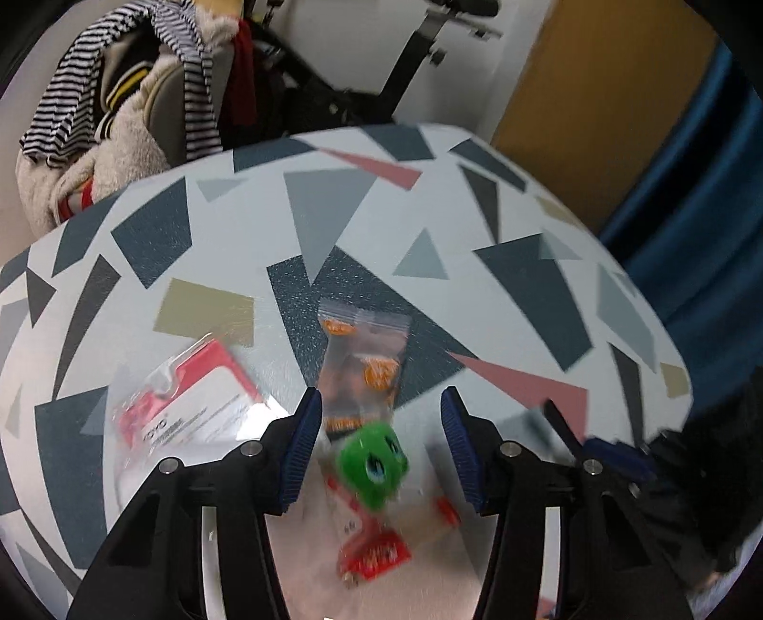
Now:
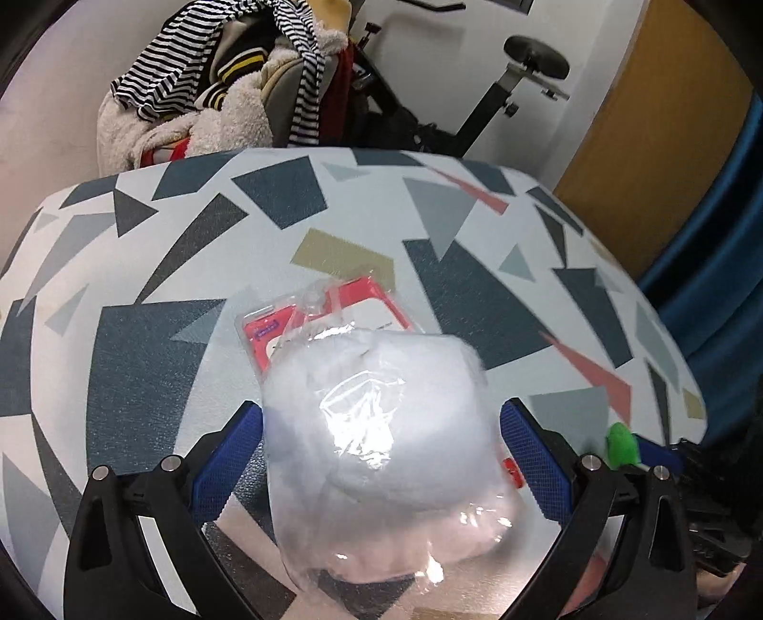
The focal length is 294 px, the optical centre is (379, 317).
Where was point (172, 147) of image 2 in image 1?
[82, 189]
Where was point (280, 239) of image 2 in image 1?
[146, 302]
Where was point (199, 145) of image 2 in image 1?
[101, 183]
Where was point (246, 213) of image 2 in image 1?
[119, 275]
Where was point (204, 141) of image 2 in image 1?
[105, 178]
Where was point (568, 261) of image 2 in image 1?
[501, 233]
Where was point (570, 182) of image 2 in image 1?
[509, 127]
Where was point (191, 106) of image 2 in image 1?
[93, 140]
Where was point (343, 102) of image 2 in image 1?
[250, 89]
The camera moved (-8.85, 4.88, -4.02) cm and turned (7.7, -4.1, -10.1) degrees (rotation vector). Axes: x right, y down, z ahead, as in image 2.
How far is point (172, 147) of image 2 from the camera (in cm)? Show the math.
In image 1: (82, 189)
Lens distortion: too large to triangulate
Estimated depth ≈ 41.8 cm
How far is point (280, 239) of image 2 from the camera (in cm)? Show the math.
In image 1: (146, 302)
Lens distortion: too large to triangulate
Estimated depth ≈ 23.9 cm
